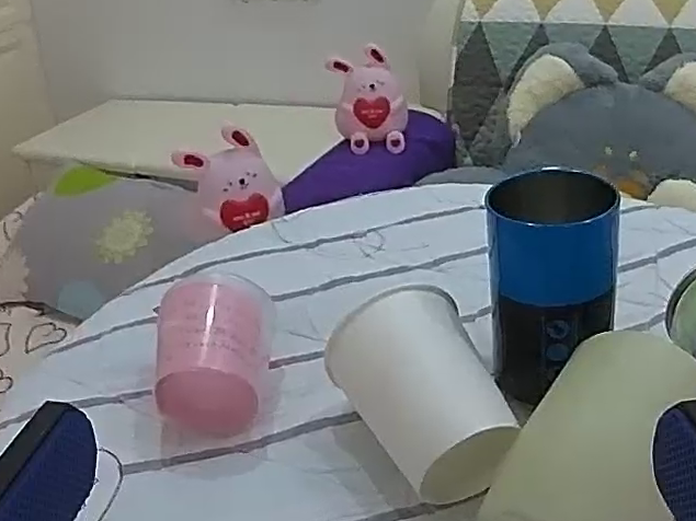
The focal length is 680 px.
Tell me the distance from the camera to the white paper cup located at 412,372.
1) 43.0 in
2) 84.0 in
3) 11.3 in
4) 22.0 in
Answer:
3
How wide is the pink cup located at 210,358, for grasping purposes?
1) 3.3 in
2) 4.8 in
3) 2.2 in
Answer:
3
